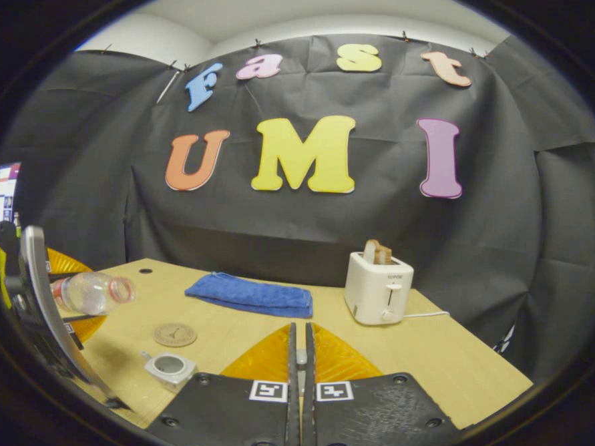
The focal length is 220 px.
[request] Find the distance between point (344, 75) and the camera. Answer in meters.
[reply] 0.668 meters
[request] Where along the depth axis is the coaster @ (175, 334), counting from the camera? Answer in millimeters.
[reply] 327 millimeters
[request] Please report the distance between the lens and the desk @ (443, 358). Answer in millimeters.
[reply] 251 millimeters
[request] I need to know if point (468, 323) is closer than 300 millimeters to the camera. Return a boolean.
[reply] false
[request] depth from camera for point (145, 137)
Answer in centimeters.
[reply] 90.8 centimeters
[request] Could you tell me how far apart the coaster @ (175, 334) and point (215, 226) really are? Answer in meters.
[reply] 0.498 meters
